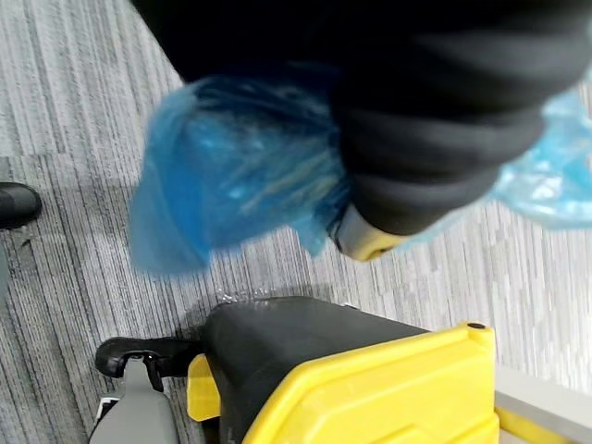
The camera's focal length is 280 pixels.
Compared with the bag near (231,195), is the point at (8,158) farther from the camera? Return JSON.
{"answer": true}
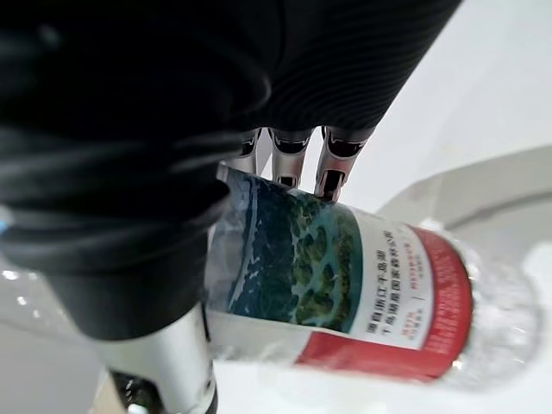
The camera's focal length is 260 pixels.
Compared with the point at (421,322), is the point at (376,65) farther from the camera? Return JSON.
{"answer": false}
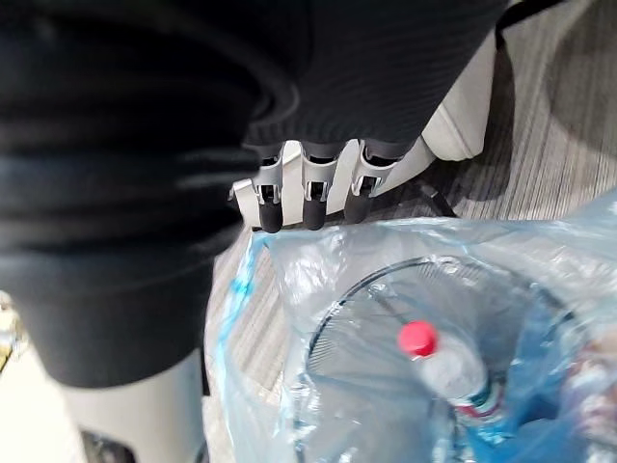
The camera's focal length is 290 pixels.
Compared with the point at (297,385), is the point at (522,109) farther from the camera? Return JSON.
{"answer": true}
